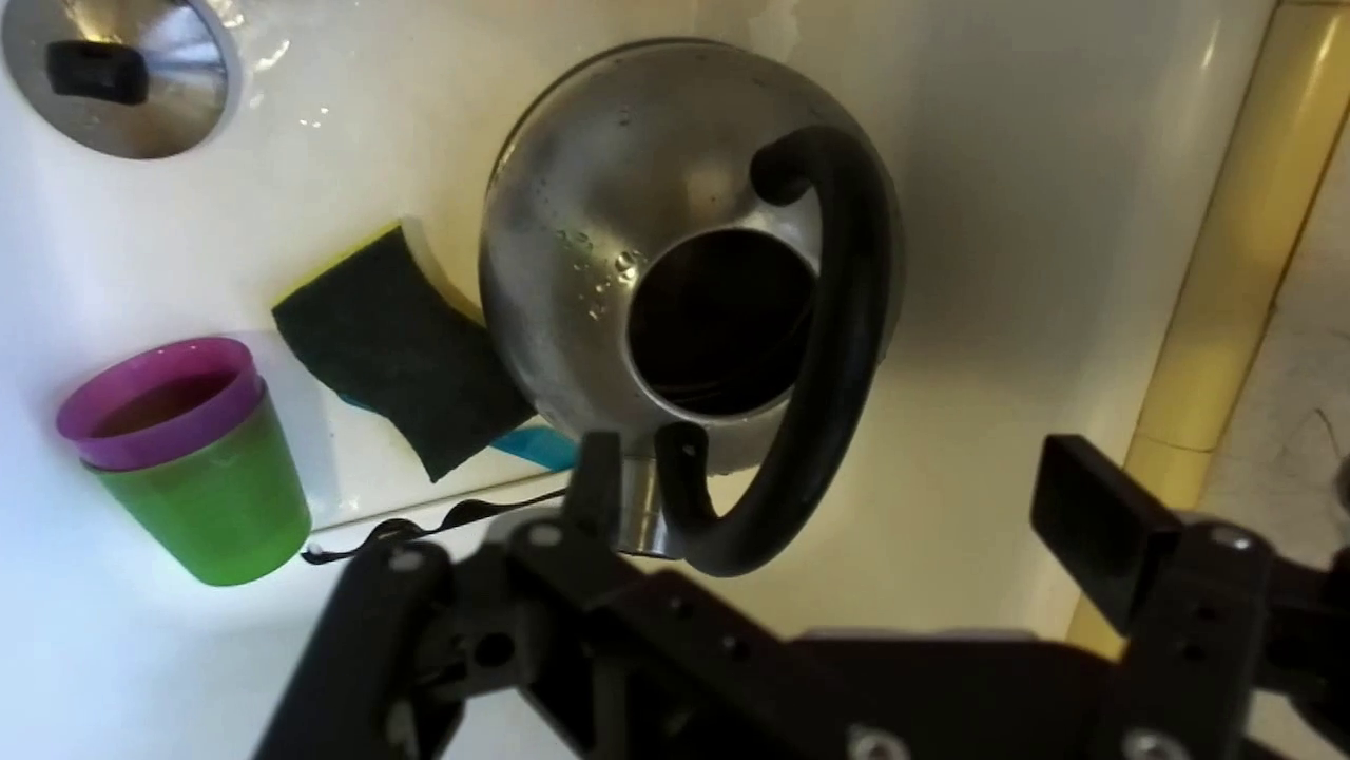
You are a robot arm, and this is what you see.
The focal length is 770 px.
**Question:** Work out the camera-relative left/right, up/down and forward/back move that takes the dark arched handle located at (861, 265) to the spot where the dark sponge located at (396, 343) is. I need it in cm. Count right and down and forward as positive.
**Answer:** -17.8, 0.9, 18.7

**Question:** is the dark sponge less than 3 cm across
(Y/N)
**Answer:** N

